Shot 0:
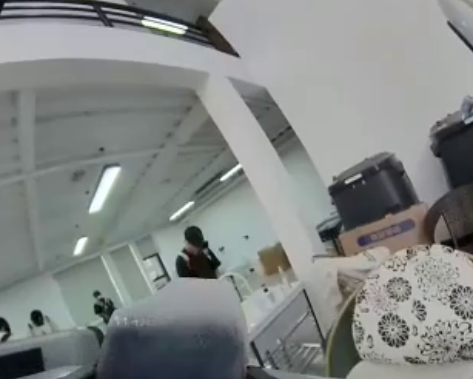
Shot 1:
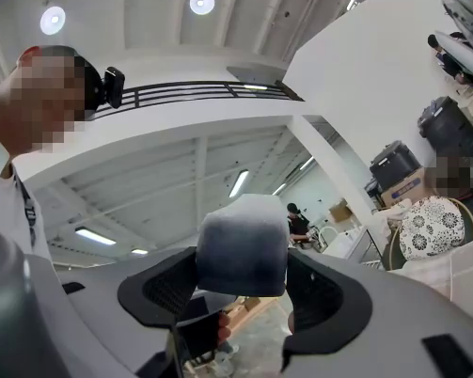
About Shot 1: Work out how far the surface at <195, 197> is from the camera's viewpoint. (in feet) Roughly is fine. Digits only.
10

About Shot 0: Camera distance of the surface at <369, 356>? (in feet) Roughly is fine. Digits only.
2

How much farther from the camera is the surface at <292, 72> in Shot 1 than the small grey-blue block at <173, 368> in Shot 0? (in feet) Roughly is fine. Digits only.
8

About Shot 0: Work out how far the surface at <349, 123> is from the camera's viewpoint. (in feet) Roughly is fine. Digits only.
8

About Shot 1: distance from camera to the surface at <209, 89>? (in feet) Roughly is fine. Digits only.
6

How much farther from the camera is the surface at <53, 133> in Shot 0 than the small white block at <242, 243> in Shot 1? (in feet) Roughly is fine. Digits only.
5

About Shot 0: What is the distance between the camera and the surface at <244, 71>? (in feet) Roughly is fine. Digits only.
8

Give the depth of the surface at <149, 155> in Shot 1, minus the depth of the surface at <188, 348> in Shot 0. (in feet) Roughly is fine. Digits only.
5

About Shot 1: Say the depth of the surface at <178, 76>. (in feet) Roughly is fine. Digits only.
7

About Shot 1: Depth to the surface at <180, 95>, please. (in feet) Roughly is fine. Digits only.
5

